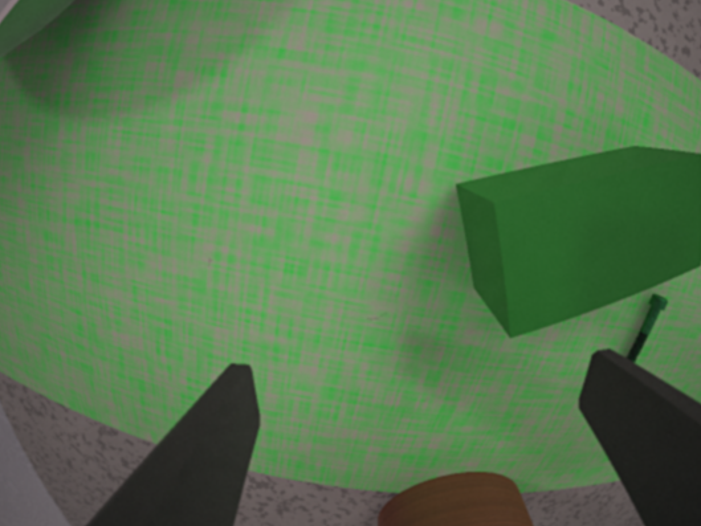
Which is more close to camera, the bolt @ [647, 325] or the block @ [582, 232]? Answer in a sentence.
That's the block.
How far is pixel [598, 504] from where the picture was taken? Tell me briefly.
Roughly 195 mm.
What's the distance between the block @ [582, 232] and the bolt @ [647, 325]? Tell me briefly.
roughly 97 mm
What's the depth to pixel [73, 164]? Tell me briefly.
Approximately 123 mm.
Give me the depth of pixel [392, 304]. Answer in a sentence.
It's 139 mm away.
Estimate the distance between the camera and pixel [304, 97]. Answer in a sentence.
Its depth is about 116 mm.
Please give distance of pixel [304, 97] from pixel [646, 240]. Tell me briefly.
About 120 mm apart.
